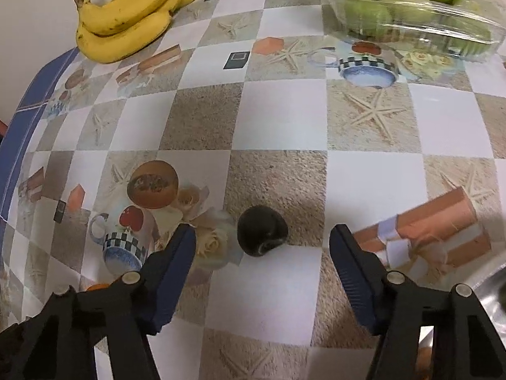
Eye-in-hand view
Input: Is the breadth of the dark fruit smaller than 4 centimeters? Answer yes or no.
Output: Yes.
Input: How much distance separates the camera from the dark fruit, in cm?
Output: 12.9 centimeters from the camera.
